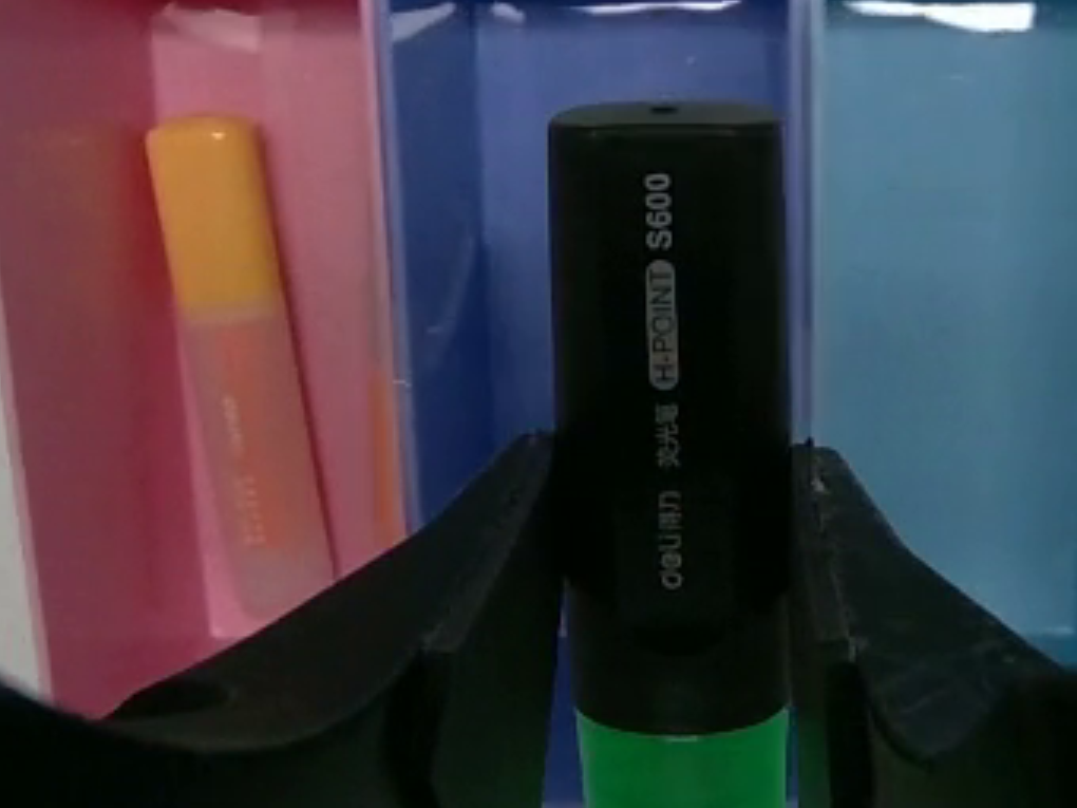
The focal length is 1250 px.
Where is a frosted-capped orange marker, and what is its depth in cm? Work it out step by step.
Position in the image: (210, 175)
Opposite edges: (192, 373), (292, 355)
Apparent size = √((292 − 192)² + (373 − 355)²) = 102 px
True size ≈ 2.3 cm
Depth = focal length × true size ÷ apparent size = 1250 × 2.3 ÷ 102 = 28.2 cm
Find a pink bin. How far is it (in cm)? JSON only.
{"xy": [96, 36], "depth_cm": 25.9}
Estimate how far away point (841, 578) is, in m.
0.099
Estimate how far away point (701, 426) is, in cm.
13.1
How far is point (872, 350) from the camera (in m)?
0.293
